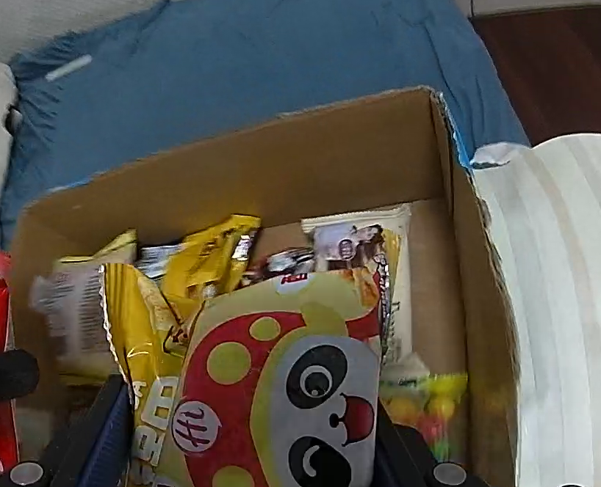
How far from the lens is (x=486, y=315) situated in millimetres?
228

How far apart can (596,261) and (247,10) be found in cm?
107.4

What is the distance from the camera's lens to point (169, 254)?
0.37 metres

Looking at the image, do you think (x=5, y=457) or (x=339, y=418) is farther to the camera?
(x=5, y=457)

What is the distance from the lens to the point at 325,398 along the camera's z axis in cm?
8.6

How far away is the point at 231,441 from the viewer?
0.09 m

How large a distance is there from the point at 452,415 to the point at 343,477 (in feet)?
0.68

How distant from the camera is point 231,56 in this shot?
1032mm

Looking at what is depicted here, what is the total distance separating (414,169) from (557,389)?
0.596 ft

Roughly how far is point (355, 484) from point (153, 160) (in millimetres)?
277

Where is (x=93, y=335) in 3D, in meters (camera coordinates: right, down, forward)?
(-0.162, 0.073, 0.330)

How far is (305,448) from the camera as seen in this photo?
83 mm

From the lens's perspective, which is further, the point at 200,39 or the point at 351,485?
the point at 200,39

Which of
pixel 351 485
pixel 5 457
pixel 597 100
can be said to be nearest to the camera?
pixel 351 485

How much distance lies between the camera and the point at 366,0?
39.06 inches

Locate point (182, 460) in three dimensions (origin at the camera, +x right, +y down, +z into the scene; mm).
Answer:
(-24, 46, 87)

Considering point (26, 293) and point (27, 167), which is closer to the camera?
point (26, 293)

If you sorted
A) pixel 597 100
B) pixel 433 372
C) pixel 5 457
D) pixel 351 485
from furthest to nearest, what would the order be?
pixel 597 100
pixel 433 372
pixel 5 457
pixel 351 485

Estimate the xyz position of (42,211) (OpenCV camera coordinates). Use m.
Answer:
(-0.221, -0.029, 0.349)

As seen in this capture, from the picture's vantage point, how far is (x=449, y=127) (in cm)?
24.7

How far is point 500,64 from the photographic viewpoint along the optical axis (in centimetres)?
135.8

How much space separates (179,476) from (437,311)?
243 millimetres

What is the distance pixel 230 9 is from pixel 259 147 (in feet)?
3.31
